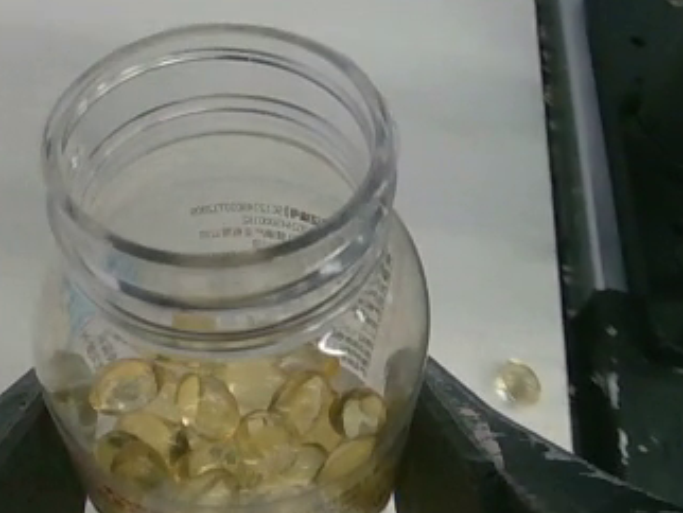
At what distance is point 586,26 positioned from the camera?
1.187 ft

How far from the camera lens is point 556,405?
252 millimetres

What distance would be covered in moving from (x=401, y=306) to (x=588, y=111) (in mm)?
251

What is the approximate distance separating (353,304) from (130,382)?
0.087 ft

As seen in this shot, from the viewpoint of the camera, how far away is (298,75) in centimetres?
9.3

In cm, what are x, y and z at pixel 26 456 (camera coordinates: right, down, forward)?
(-3.8, 2.4, 9.6)

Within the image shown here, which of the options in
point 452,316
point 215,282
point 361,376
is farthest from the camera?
point 452,316

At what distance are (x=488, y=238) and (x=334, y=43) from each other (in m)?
0.107

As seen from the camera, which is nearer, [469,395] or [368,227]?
[368,227]

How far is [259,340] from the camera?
87mm

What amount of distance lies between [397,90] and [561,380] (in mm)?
130

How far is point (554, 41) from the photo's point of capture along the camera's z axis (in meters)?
0.361

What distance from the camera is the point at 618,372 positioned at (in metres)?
0.261

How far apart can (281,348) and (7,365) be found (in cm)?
16.1

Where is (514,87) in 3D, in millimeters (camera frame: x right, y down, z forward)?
(68, -67, 338)

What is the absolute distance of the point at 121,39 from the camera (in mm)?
314

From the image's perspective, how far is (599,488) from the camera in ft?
0.285

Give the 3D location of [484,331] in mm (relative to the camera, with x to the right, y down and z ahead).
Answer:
(44, 23, 264)

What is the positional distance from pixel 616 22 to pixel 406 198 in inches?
5.34

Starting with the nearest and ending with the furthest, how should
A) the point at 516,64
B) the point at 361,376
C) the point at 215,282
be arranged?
the point at 215,282, the point at 361,376, the point at 516,64

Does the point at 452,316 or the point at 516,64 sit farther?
the point at 516,64

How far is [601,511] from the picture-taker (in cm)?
7.9

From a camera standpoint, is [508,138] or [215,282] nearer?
[215,282]
